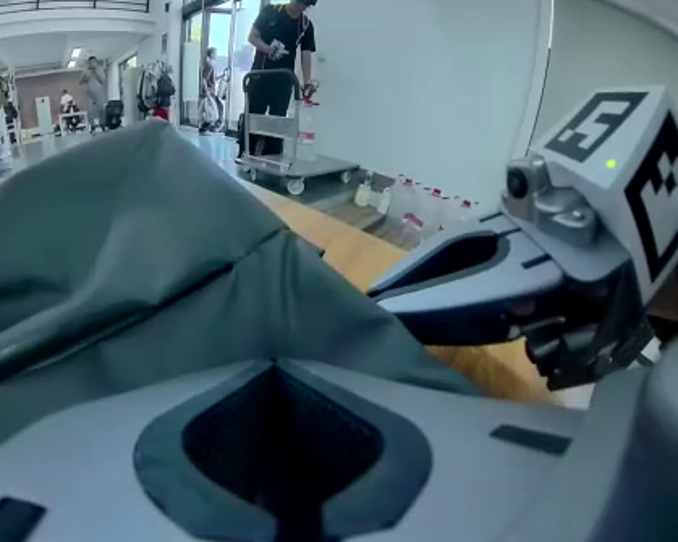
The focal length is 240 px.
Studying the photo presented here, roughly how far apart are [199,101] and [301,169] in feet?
12.358

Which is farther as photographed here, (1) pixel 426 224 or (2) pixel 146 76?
(2) pixel 146 76

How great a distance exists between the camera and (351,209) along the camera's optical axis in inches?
82.30

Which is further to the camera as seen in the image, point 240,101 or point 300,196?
point 240,101

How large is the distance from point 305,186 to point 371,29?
1.739m

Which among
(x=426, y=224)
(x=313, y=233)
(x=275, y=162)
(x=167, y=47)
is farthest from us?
(x=167, y=47)

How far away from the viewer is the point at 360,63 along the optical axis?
1.972 metres

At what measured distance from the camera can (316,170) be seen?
6.179 feet

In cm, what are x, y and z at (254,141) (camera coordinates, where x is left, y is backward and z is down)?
(67.9, -180.1, -110.9)

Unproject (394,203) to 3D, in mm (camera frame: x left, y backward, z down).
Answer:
(-534, -2295, -627)

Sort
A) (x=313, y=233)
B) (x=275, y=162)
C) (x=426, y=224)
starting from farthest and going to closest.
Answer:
(x=426, y=224)
(x=275, y=162)
(x=313, y=233)

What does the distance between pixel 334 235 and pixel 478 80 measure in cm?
228.9

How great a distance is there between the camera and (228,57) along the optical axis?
2.793m

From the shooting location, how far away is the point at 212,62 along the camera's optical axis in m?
2.986

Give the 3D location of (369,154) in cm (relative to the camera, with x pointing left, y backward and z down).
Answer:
(-35.4, -236.4, -117.0)

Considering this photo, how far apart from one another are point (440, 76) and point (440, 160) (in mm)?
740

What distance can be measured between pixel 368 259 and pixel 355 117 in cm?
249.0

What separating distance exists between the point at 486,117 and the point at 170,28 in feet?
18.403

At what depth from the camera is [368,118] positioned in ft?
7.245

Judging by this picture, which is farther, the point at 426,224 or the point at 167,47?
the point at 167,47

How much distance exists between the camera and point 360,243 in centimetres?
34.2

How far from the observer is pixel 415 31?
1.618 meters

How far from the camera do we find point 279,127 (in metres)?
1.498
